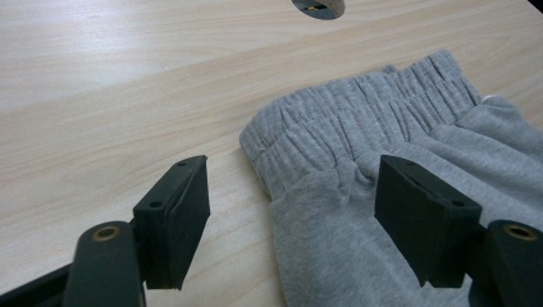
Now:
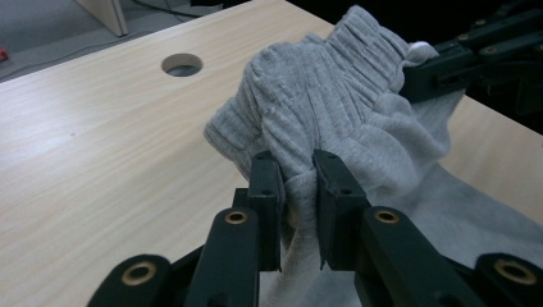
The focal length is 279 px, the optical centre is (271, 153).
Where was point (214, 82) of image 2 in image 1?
[359, 40]
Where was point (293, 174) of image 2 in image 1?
moved
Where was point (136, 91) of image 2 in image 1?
[253, 22]
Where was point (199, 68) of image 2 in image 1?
[339, 12]
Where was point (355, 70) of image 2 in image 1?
moved
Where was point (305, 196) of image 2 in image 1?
moved
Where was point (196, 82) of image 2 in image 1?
[335, 32]
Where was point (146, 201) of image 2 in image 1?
[252, 209]
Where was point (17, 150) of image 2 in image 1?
[84, 69]
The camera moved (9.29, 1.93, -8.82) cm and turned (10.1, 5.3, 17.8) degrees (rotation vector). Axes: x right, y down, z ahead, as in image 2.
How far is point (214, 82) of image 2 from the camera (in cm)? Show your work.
Same point in image 1: (359, 40)
Lens distortion: small
Corrected for the turn = (359, 40) rotated by (-10.1, -5.3, -17.8) degrees = (299, 79)
Parallax in x = 299 − 214 = 85 px
Pixels from centre = 299 − 271 = 28 px
Depth = (focal length × move right − pixels from centre × move ahead) ÷ parallax = (279 × 9.29 − 28 × (-8.82)) ÷ 85 = (2591.91 − (-246.96)) ÷ 85 = 2838.87 ÷ 85 = 33.4 cm
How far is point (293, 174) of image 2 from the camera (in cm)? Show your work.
Same point in image 1: it moved, so can't triangulate
Depth by eye ≈ 11.4 cm
